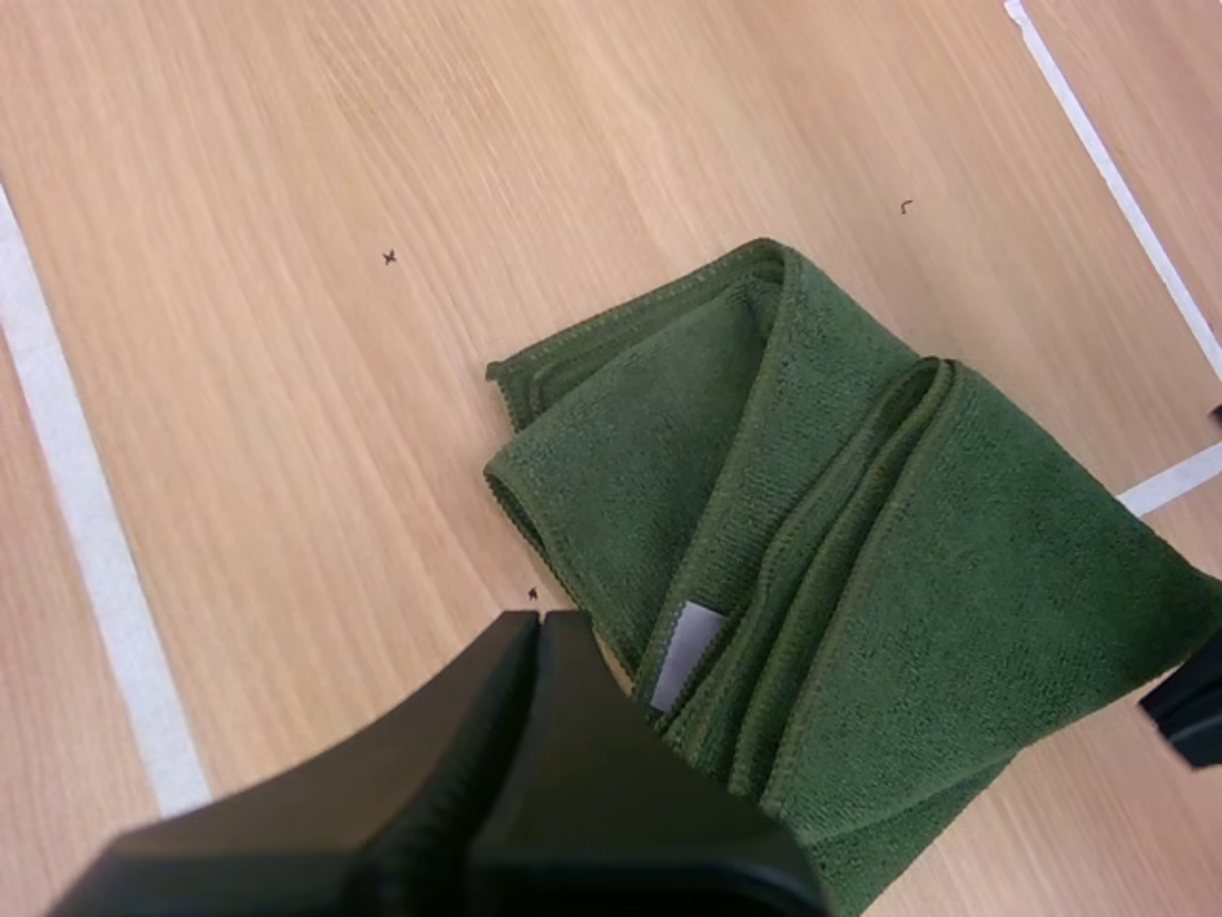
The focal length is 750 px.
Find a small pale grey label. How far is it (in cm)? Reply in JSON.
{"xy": [686, 656], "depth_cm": 22.0}
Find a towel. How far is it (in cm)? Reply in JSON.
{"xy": [896, 572], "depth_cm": 22.2}
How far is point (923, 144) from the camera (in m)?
0.329
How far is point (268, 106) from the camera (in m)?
0.251
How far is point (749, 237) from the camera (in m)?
0.290
